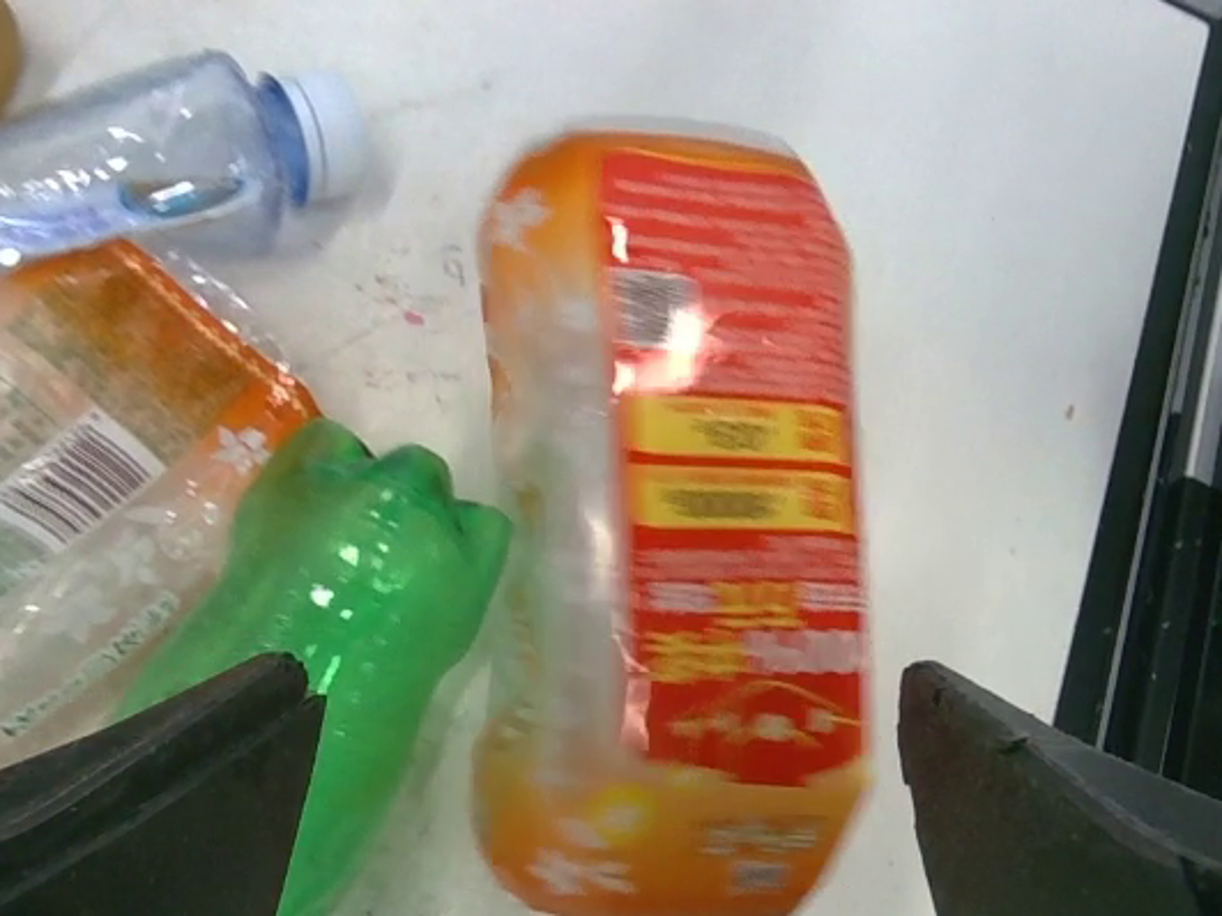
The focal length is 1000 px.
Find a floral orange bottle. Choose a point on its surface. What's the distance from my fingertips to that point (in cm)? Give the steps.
Where the fingertips would meet: pixel (599, 678), depth ~ 14.9 cm
Floral orange bottle: pixel (670, 746), depth ~ 15.8 cm
Forward = object depth - fingertip depth = 15.8 - 14.9 = 0.9 cm
Right of the fingertips ~ 1.1 cm
Down from the fingertips ~ 1.2 cm
Straight-line distance = sqrt(forward**2 + right**2 + down**2) = sqrt(0.9**2 + 1.1**2 + 1.2**2) = 1.9 cm
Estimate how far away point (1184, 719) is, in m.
0.291
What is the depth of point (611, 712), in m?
0.157
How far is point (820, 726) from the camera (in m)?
0.167
